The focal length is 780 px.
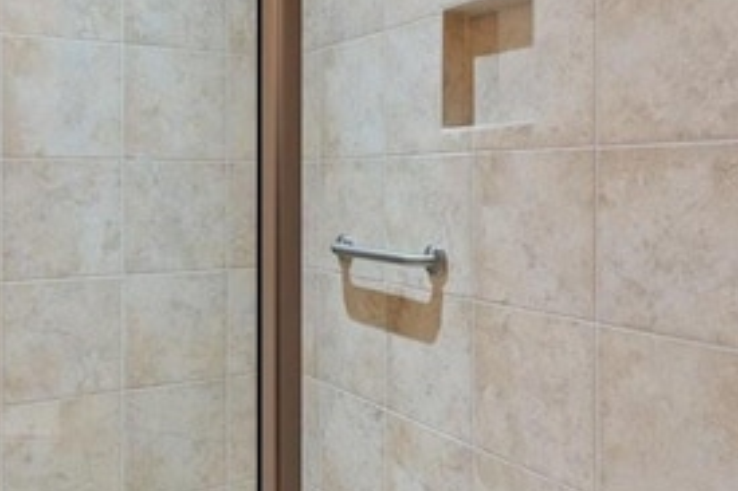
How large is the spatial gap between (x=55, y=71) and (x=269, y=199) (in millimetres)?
516

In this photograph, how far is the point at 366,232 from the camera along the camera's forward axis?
187 centimetres

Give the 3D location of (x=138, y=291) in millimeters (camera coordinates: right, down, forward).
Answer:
(-430, 82, 1400)

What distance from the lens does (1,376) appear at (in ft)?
4.49

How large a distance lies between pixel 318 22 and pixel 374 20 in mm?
251

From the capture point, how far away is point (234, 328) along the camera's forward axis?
4.19 ft

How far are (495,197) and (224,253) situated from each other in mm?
541

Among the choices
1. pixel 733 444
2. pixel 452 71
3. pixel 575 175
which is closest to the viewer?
pixel 733 444

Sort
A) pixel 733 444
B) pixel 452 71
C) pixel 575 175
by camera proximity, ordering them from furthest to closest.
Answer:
1. pixel 452 71
2. pixel 575 175
3. pixel 733 444

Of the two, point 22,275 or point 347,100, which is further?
point 347,100

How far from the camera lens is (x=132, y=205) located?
1.37m

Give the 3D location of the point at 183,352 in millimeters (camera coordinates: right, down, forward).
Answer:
(-341, 192, 1395)

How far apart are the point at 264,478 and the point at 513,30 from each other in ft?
3.11

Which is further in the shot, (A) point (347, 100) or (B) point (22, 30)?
(A) point (347, 100)

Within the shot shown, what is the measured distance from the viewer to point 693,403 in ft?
3.95

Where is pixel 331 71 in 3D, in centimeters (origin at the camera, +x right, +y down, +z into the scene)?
(-10, -45, 196)

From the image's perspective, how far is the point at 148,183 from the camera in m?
1.36

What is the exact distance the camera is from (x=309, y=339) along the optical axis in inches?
81.9

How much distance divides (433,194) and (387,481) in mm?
677

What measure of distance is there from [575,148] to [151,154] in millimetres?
737

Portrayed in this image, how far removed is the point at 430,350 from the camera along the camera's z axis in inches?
66.9

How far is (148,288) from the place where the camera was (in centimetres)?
140
